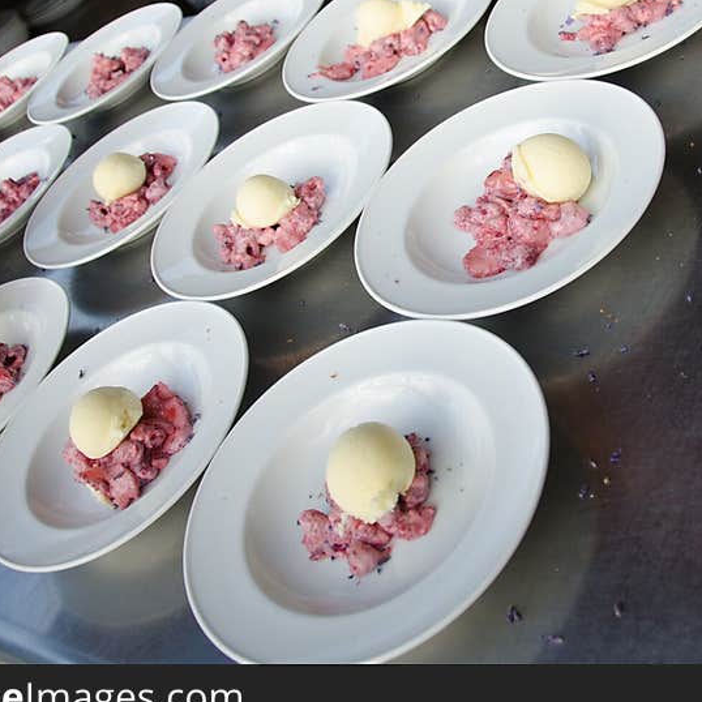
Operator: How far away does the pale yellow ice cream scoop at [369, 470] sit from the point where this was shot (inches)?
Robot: Estimated at 26.8 inches.
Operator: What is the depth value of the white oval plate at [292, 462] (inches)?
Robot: That's 29.7 inches.
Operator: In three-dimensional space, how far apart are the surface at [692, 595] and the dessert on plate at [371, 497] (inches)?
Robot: 7.7 inches
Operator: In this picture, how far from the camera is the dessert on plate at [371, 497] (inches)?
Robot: The camera is 26.8 inches from the dessert on plate at [371, 497].
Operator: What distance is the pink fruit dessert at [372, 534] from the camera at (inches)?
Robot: 27.2 inches.
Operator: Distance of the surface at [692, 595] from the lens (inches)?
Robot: 24.3 inches or so.
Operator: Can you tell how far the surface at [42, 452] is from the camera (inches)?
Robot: It's roughly 33.4 inches from the lens.
